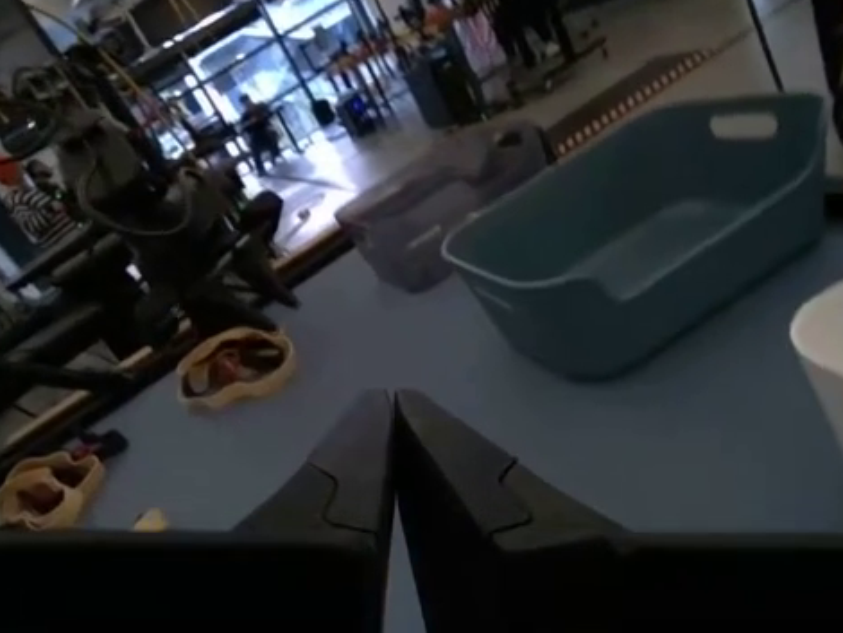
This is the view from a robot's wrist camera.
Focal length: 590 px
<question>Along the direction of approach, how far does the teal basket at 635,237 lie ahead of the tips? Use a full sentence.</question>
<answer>The approach depth from the fingertips to the teal basket at 635,237 is about 33.0 cm.</answer>
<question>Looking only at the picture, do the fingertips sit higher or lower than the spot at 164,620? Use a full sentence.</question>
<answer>In the picture, the fingertips appear higher than the spot at 164,620.</answer>
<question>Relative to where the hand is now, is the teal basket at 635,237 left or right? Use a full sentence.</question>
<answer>Measured against the claw, the teal basket at 635,237 lies right.</answer>
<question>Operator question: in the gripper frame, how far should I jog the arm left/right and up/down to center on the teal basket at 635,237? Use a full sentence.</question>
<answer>The in-plane displacement from the gripper axis to the teal basket at 635,237 amounts to 20.7 cm to the right and 4.3 cm down.</answer>
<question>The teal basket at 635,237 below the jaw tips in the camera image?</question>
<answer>No.</answer>
